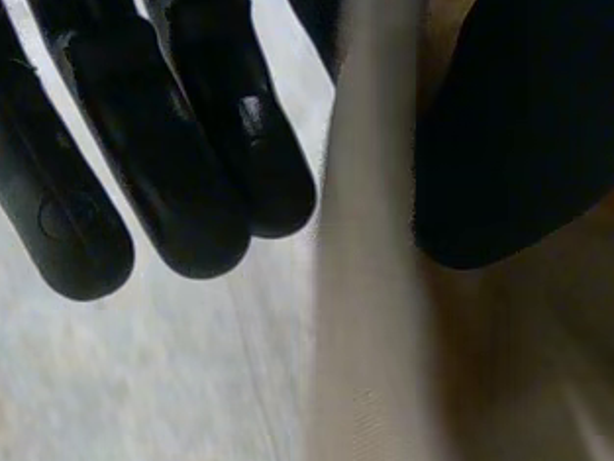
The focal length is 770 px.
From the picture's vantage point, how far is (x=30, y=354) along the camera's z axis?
69.3 centimetres

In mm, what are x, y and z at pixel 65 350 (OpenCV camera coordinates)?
(-223, 111, 700)

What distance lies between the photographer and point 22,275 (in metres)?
0.708

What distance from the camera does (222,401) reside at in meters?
0.720

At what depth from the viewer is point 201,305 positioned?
29.08 inches

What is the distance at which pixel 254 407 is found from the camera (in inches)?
28.56

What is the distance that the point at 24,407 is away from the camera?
2.228 ft

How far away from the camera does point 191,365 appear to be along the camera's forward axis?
2.370 ft

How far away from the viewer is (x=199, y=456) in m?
0.702

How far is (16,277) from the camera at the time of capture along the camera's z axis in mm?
709
